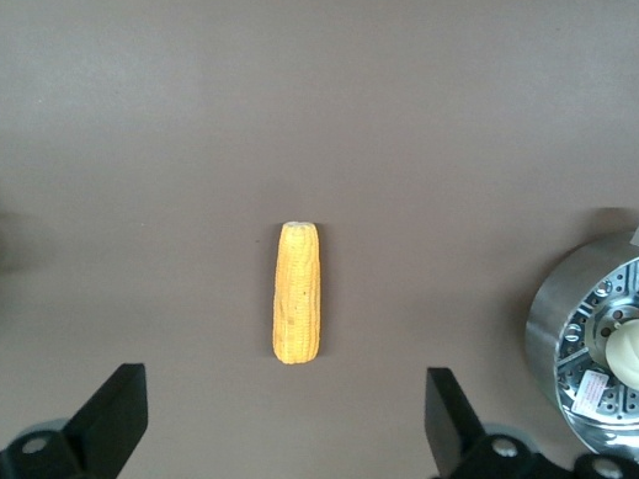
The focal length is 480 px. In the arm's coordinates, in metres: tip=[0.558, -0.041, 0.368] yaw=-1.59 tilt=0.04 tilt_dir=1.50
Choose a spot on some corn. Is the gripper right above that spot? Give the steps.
Corn: pixel (298, 280)
Going straight down, the gripper lands at: (322, 220)
Offset right in the picture ≈ -0.024 m
Offset up in the picture ≈ -0.058 m
Picture right, in the arm's axes = (cos(yaw), sin(yaw)) = (cos(-1.59), sin(-1.59)) = (-0.019, -1.000)
Picture up, in the arm's axes = (-sin(yaw), cos(yaw)) = (1.000, -0.019)
Move = offset right × picture right + offset up × picture up = -0.024 × (-0.019, -1.000) + (-0.058) × (1.000, -0.019) = (-0.058, 0.025) m
Target = tip + move = (0.558, -0.041) + (-0.058, 0.025) = (0.500, -0.016) m
Distance to move = √((-0.058)² + 0.025²) = 0.063 m
Lined up (within 0.02 m)? 0.063 ≥ 0.02, so no
